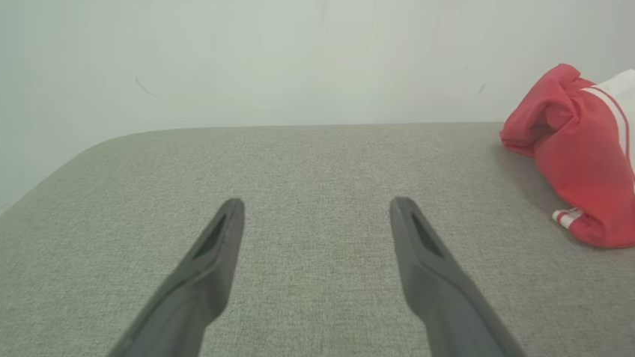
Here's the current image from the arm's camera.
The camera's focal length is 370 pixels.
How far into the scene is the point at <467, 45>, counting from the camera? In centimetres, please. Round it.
Its depth is about 60 centimetres.
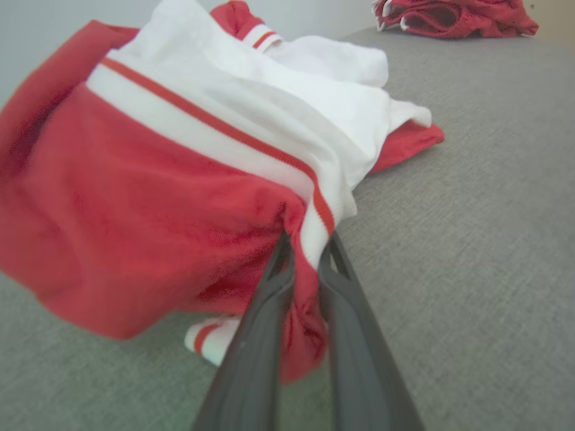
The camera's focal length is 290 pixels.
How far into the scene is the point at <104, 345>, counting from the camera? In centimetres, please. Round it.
Its depth is about 11 centimetres.
